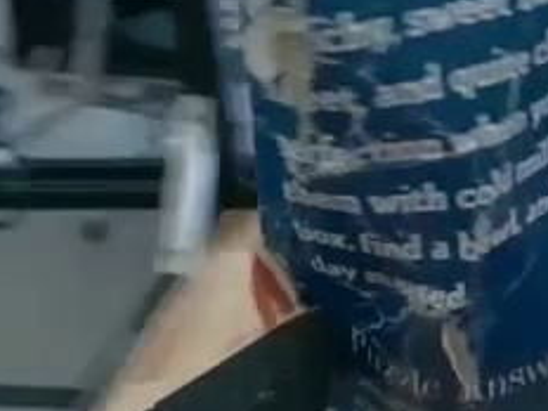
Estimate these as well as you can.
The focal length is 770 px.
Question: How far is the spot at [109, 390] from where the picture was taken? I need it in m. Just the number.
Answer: 0.533

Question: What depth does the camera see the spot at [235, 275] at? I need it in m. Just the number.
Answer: 0.646

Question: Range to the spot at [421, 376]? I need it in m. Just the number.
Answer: 0.098

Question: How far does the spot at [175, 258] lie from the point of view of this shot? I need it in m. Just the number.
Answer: 0.679

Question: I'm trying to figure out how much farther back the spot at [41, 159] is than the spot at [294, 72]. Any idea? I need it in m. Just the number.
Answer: 0.773

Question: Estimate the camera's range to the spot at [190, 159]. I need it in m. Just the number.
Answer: 0.710

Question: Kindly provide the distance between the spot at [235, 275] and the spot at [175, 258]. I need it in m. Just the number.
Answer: 0.061

